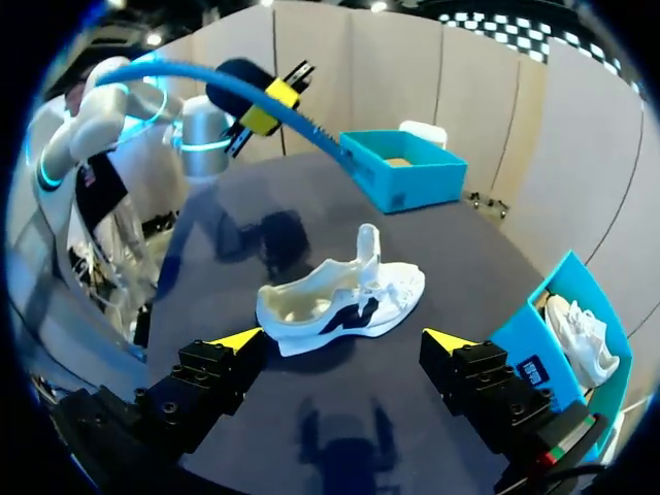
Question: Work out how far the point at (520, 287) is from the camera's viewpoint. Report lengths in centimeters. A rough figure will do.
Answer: 40 cm

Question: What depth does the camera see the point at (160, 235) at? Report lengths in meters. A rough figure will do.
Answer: 1.72 m

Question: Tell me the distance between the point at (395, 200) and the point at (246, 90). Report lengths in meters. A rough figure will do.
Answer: 0.52 m

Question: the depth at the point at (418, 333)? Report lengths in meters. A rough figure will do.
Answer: 0.35 m

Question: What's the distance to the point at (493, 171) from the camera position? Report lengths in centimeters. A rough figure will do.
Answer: 185 cm

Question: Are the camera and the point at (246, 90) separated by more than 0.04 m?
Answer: Yes

